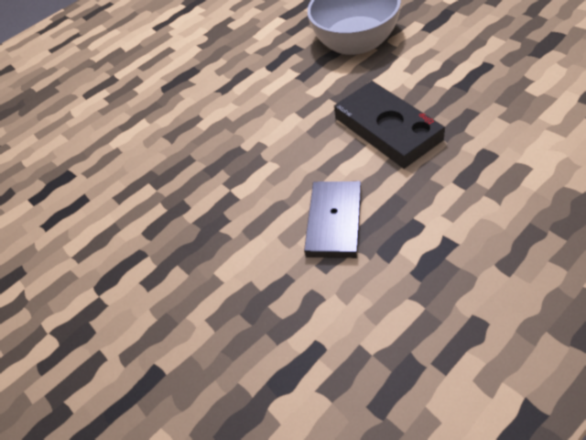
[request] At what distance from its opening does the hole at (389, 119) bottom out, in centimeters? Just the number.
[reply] 0.9
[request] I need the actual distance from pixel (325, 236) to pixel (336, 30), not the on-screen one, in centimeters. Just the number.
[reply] 27.0
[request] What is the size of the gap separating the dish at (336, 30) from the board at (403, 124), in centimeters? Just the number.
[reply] 6.1
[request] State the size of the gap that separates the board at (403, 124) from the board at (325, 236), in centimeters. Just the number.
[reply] 4.6
